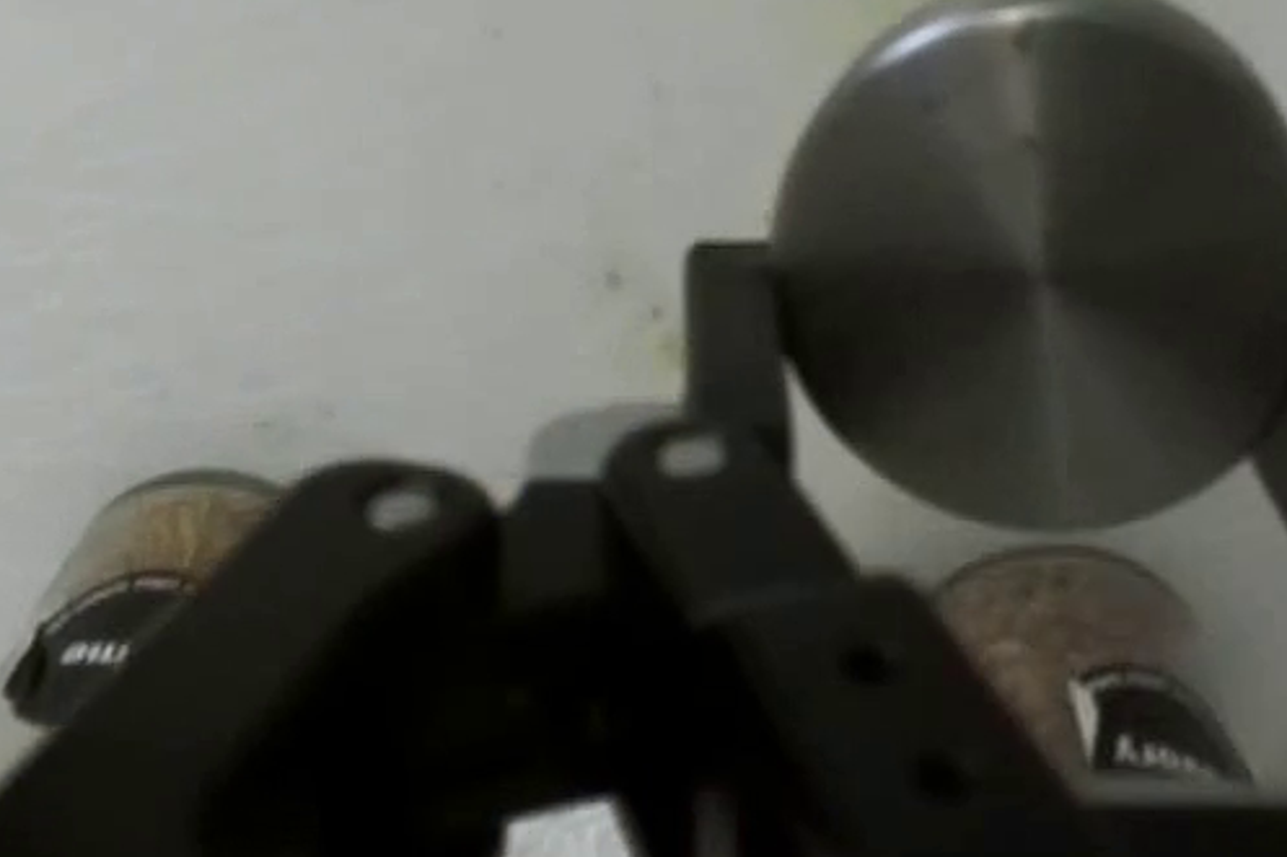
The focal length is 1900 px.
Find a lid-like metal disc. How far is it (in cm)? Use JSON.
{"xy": [1050, 198], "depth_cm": 14.6}
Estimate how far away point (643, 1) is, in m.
0.235
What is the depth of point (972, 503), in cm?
15.3
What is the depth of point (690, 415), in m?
0.131
